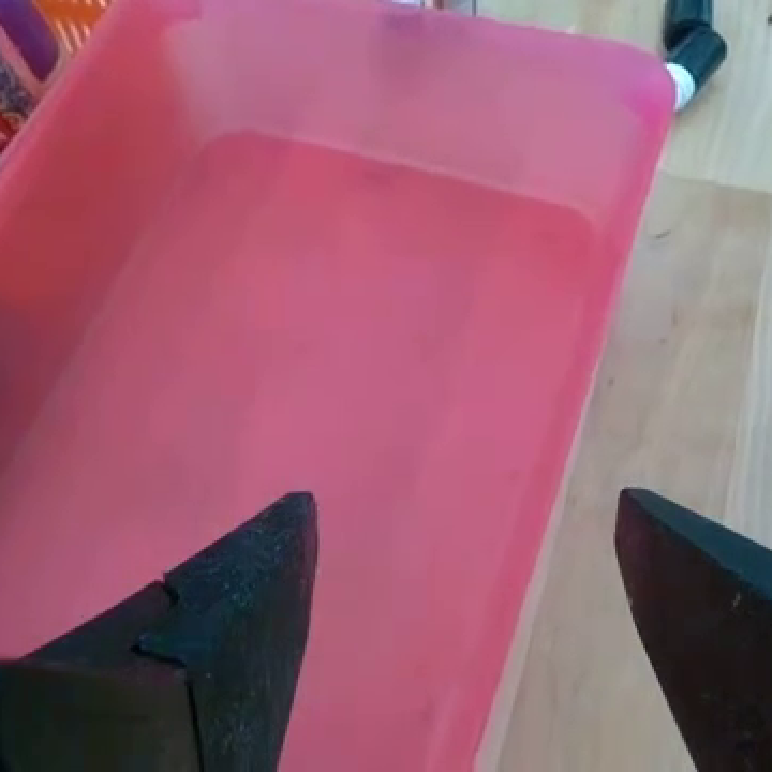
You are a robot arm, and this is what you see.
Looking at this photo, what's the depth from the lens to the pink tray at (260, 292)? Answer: Approx. 25.9 cm.
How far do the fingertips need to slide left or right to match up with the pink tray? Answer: Left: 6.2 cm.
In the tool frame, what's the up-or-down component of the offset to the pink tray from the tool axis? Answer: Up: 0.2 cm.
